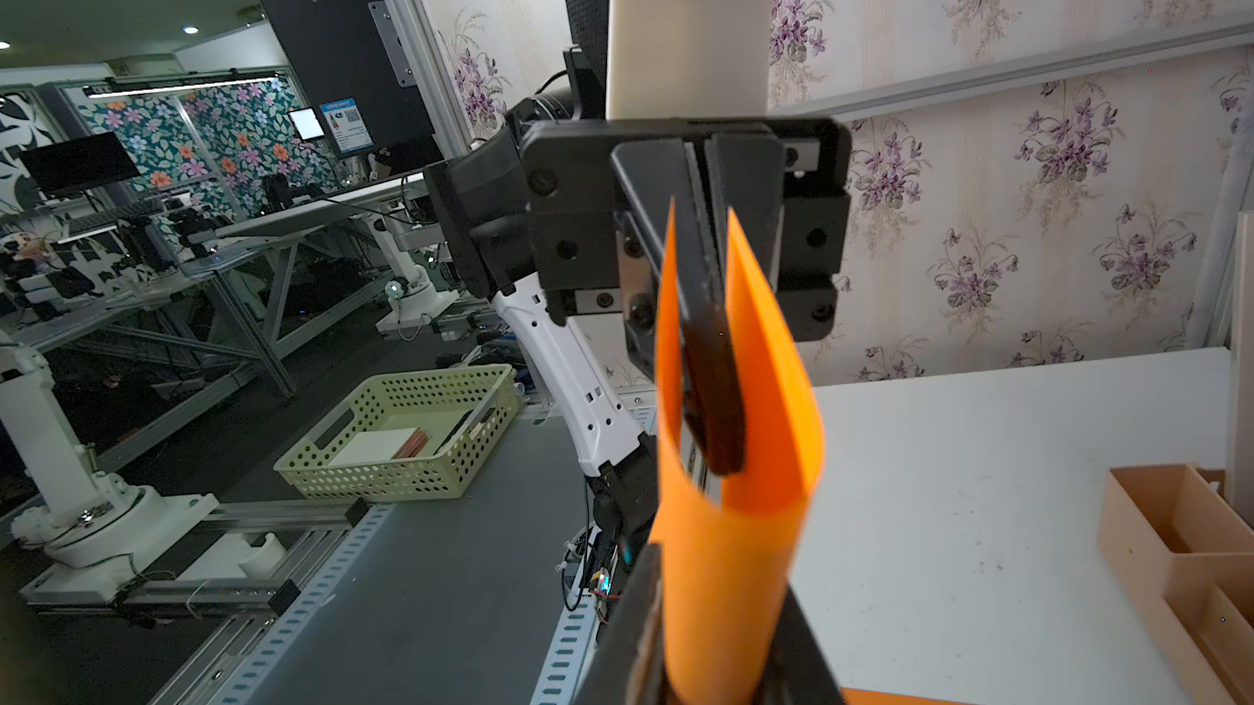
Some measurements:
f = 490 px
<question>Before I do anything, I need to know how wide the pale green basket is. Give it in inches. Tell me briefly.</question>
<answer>Looks like 12.6 inches.</answer>
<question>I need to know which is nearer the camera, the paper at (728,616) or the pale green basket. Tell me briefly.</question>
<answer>The closer one is the paper.</answer>
